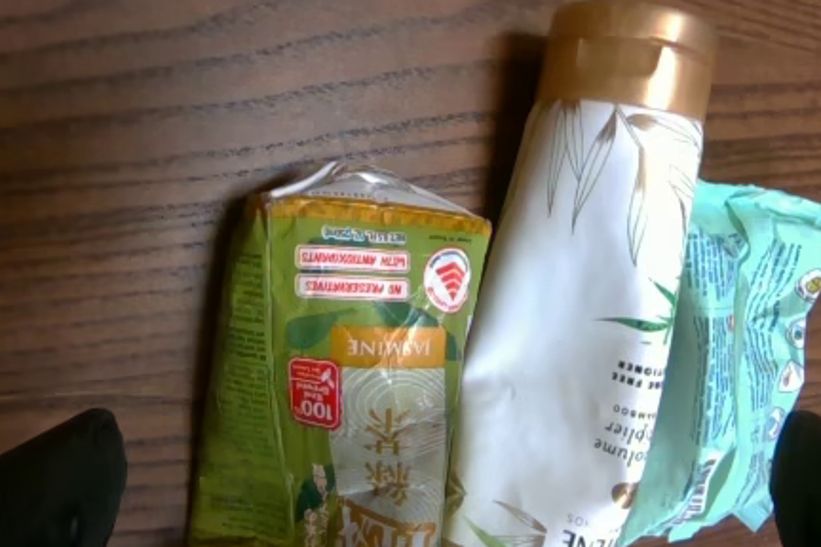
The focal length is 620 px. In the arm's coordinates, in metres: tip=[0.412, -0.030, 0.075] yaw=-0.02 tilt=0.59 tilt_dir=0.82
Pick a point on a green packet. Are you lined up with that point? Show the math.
Green packet: at (759, 257)
Going straight down, the gripper lands at: (356, 380)
Gap right in the image ≈ 0.145 m
Gap up in the image ≈ 0.023 m
Image right, in the arm's axes = (cos(yaw), sin(yaw)) = (cos(-0.02), sin(-0.02)) = (1.000, -0.020)
Image up, in the arm's axes = (-sin(yaw), cos(yaw)) = (0.020, 1.000)
Move = gap right × image right + gap up × image up = 0.145 × (1.000, -0.020) + 0.023 × (0.020, 1.000) = (0.145, 0.020) m
Target = tip + move = (0.412, -0.030) + (0.145, 0.020) = (0.557, -0.010) m
Distance to move = √(0.145² + 0.020²) = 0.146 m
Lined up (within 0.02 m)? 0.146 ≥ 0.02, so no
